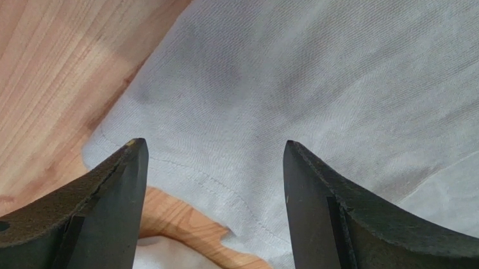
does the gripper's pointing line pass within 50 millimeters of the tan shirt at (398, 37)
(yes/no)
No

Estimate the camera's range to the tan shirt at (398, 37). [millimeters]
141

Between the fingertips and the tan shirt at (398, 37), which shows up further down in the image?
The fingertips

